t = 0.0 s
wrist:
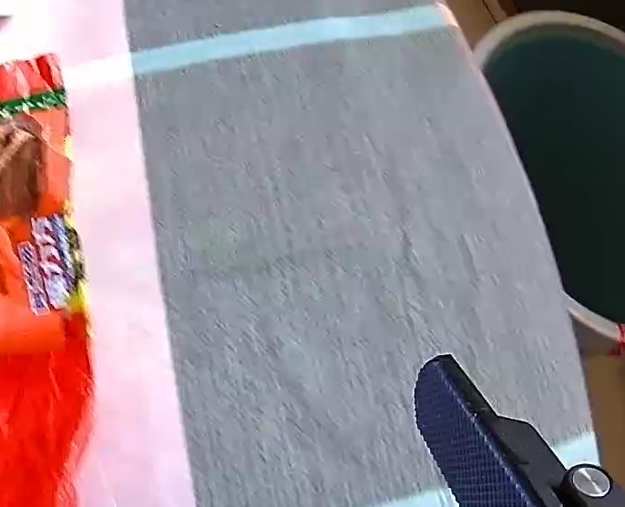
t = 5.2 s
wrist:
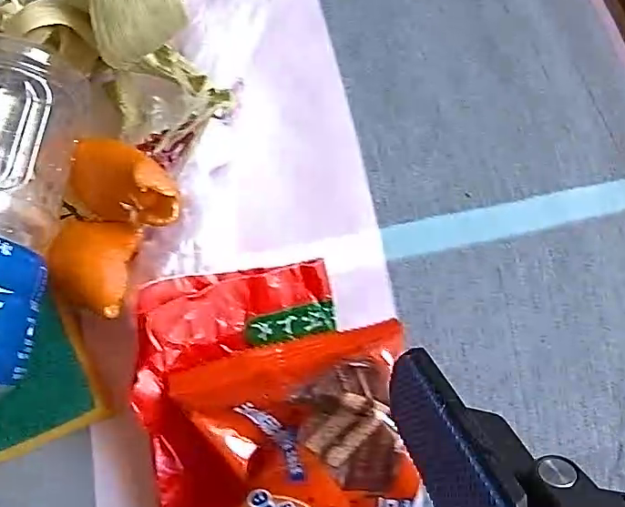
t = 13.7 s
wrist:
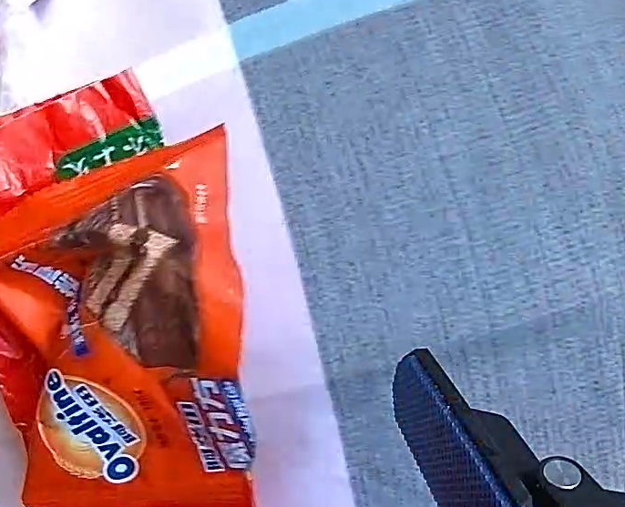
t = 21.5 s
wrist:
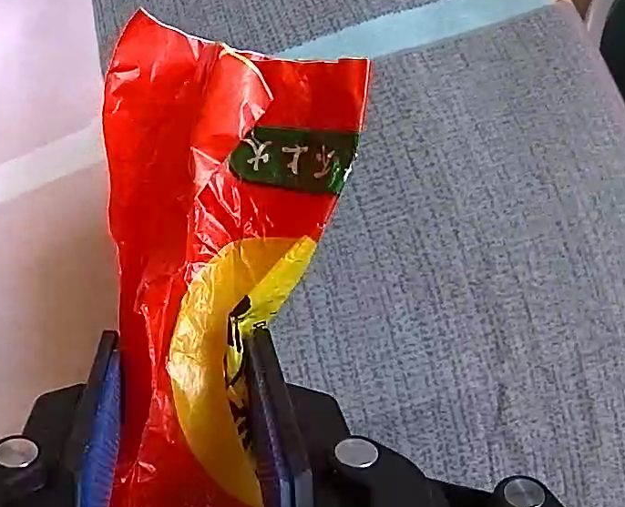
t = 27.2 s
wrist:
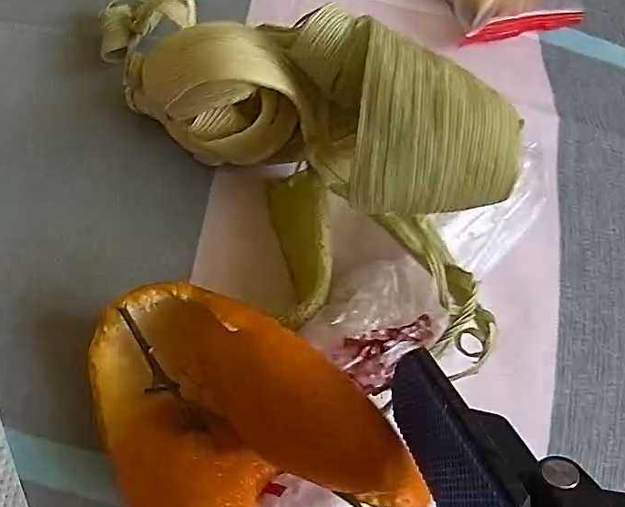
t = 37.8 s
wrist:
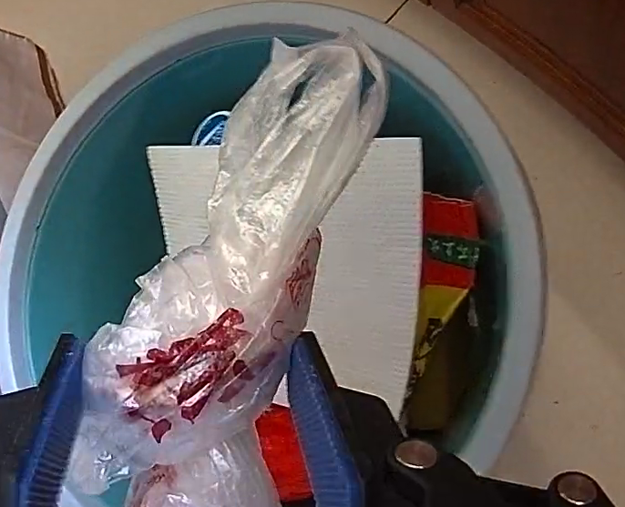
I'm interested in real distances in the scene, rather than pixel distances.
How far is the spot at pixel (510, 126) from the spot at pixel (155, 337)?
~56.5 centimetres
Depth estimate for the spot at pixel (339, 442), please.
~8.2 centimetres
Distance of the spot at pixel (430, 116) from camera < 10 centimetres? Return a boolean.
false
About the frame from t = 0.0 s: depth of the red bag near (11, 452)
~15.6 centimetres
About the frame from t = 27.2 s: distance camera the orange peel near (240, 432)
~13.3 centimetres
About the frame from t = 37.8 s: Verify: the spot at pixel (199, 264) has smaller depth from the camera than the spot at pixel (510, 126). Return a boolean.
true
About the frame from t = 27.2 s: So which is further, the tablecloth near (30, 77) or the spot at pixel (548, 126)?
the spot at pixel (548, 126)
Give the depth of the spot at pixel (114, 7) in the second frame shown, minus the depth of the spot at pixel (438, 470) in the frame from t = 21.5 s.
5.1 centimetres
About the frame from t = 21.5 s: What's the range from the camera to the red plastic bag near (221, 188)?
~10.1 centimetres
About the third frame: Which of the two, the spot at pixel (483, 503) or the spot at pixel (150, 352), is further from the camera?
the spot at pixel (150, 352)
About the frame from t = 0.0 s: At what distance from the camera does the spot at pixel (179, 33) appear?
~24.6 centimetres
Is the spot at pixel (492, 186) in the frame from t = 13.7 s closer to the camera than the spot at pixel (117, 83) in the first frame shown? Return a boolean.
true
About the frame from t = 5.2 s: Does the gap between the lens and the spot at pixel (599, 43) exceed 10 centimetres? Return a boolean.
true
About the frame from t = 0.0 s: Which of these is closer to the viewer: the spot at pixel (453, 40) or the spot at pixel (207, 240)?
the spot at pixel (207, 240)
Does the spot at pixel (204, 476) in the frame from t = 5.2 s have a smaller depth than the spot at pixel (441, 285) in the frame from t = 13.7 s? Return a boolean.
false
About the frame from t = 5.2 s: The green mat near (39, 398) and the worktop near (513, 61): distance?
~26.3 centimetres
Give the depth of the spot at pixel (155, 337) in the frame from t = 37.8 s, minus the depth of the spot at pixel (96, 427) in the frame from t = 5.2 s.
-10.7 centimetres
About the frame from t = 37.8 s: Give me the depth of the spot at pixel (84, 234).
~27.2 centimetres
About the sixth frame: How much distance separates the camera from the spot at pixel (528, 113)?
~58.2 centimetres
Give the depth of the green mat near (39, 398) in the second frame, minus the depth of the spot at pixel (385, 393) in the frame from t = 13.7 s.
3.4 centimetres
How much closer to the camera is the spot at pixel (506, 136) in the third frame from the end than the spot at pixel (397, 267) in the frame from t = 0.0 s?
5.4 centimetres
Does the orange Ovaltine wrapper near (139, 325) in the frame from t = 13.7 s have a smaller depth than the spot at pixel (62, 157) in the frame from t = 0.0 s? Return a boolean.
true
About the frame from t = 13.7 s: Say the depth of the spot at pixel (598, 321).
~14.6 centimetres
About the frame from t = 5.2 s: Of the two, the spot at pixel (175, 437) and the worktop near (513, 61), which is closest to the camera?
the spot at pixel (175, 437)
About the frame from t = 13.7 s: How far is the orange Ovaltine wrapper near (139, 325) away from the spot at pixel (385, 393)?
~7.4 centimetres
